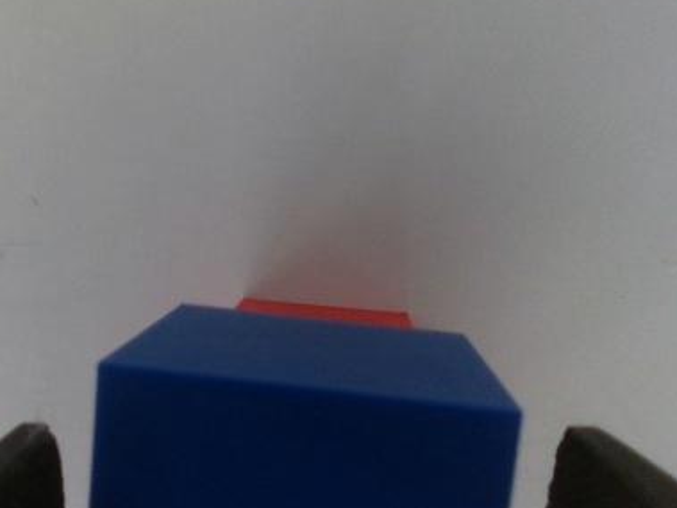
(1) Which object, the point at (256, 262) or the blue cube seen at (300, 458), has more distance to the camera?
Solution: Probably the point at (256, 262).
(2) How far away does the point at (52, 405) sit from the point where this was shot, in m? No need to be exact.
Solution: Depth: 0.23 meters.
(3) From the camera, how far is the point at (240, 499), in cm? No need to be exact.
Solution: Somewhere near 14 centimeters.
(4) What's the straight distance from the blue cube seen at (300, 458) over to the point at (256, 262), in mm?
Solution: 97 millimeters or so.
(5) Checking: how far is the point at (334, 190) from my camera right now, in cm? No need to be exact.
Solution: 23 centimeters, roughly.
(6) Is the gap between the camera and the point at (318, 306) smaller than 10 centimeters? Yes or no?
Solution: no
